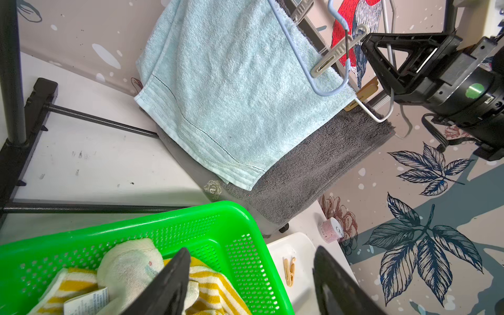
pointing at the peg located at [337, 51]: required horizontal and vertical move
(in centimeters)
Right: 11.3 centimetres; up: 9.5 centimetres.

Where along the depth axis is the peg located at [337, 51], counting from the camera, in centimeters?
Approx. 23.0 centimetres.

